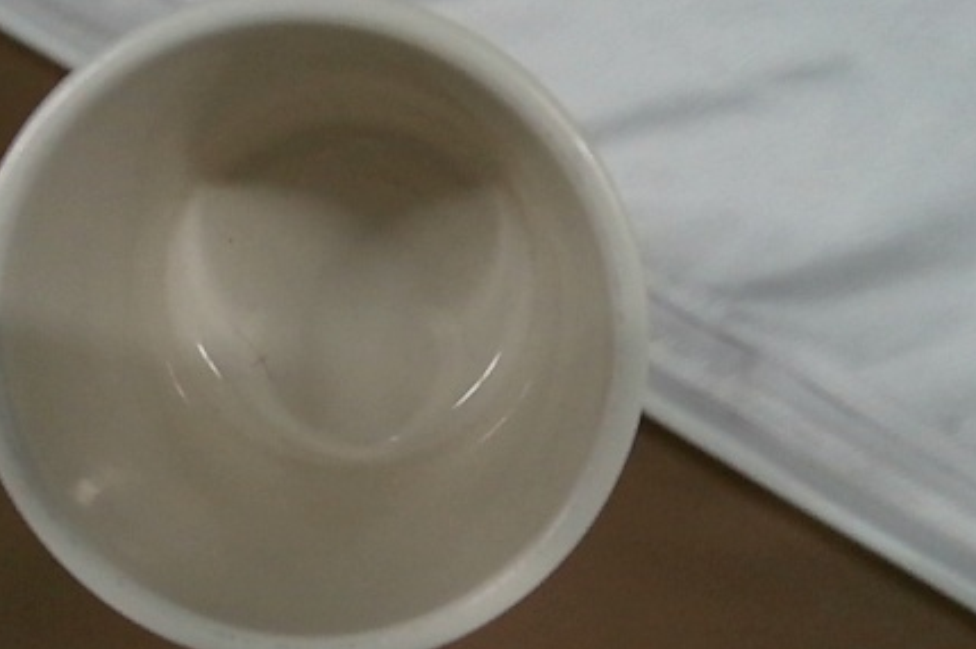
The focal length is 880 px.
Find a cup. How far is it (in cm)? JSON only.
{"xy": [303, 284], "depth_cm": 20.8}
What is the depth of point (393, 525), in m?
0.173
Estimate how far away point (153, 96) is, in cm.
13.9
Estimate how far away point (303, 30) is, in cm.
12.8
